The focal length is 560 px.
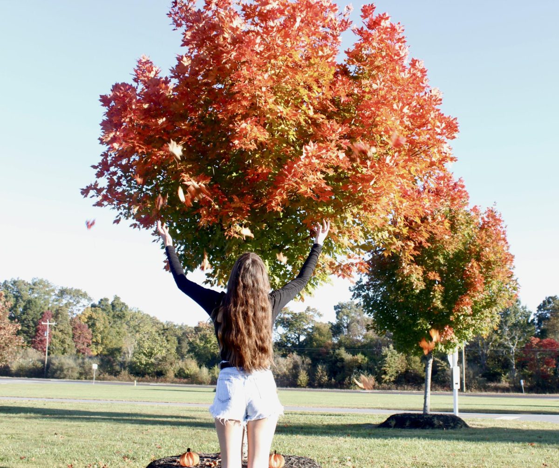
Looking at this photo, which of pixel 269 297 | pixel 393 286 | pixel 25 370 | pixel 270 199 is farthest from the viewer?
pixel 25 370

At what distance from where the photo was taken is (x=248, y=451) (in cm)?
326

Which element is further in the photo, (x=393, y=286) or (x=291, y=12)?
(x=393, y=286)

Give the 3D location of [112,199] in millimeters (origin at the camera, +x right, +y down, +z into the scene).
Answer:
(-2355, -482, 7918)

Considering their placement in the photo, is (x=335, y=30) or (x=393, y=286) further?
(x=393, y=286)

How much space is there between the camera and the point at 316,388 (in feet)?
187

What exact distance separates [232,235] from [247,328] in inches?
161

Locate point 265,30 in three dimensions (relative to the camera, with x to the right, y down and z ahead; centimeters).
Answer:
(-18, -260, 720)

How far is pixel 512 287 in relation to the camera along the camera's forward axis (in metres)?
16.3

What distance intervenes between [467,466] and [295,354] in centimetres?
5360

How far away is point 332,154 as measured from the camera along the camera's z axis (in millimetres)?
6828

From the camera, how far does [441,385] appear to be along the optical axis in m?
52.7

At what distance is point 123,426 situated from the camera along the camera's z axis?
1504 centimetres

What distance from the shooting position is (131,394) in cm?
3819

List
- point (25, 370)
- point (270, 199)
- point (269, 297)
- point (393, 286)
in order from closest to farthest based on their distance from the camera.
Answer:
point (269, 297) → point (270, 199) → point (393, 286) → point (25, 370)

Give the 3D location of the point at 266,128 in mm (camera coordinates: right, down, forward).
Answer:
(-171, -1353, 7254)

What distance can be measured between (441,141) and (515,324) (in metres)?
61.2

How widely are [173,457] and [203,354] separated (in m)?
63.7

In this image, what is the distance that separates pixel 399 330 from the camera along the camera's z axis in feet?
54.4

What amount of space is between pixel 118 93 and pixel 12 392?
3267cm

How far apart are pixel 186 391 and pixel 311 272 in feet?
141

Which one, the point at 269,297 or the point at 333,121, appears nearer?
the point at 269,297

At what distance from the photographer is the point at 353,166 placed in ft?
24.6
